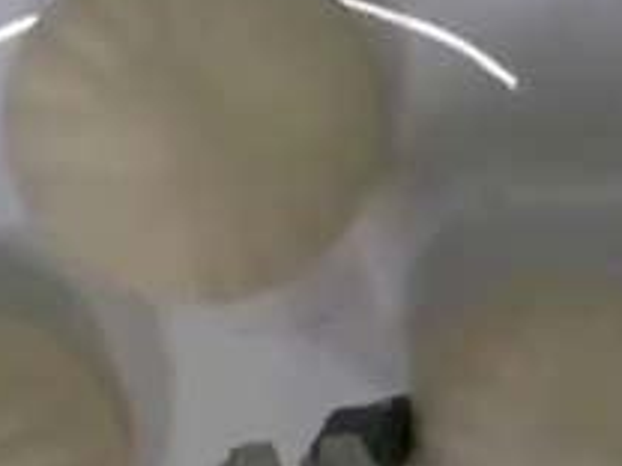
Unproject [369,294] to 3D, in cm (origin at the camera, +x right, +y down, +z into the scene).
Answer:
(1.5, 1.5, 24.0)

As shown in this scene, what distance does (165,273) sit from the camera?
0.215 meters

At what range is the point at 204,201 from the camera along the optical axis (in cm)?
21.1

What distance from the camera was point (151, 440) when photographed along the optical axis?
246 millimetres

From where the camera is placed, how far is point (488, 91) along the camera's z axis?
0.767ft

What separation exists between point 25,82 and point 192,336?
6.9 centimetres

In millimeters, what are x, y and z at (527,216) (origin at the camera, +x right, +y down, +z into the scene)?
(53, -4, 235)

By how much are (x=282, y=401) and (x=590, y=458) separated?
7.5 cm

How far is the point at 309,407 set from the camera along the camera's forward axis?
0.243 meters

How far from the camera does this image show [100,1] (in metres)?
0.216

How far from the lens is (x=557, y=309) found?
224 mm

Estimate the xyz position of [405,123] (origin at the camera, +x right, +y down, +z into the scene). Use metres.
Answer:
(0.023, -0.026, 0.237)

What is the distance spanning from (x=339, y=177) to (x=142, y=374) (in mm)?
69

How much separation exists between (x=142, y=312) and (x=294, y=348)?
36 millimetres

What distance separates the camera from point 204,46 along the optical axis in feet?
0.695

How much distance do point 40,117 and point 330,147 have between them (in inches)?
2.34

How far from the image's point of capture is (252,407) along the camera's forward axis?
244 millimetres

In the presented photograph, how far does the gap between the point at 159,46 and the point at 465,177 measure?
76 millimetres
